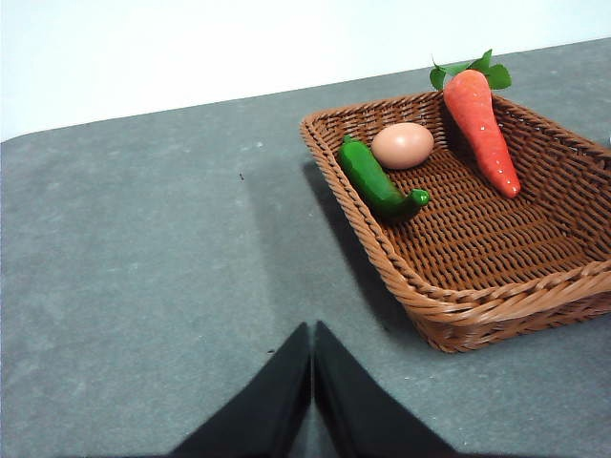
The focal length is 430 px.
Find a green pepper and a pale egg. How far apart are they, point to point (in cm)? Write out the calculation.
Green pepper: pixel (377, 182), depth ≈ 36.0 cm
Pale egg: pixel (401, 145), depth ≈ 40.7 cm
Difference across the image ≈ 5.0 cm
Depth difference = 40.7 − 36.0 = 4.7 cm
Total distance = √(difference across the image² + depth difference²) = √(5.0² + 4.7²) = 6.9 cm
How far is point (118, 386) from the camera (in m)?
0.265
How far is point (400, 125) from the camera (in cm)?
42.1
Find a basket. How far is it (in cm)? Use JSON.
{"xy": [496, 305], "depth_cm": 20.0}
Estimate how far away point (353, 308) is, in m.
0.299
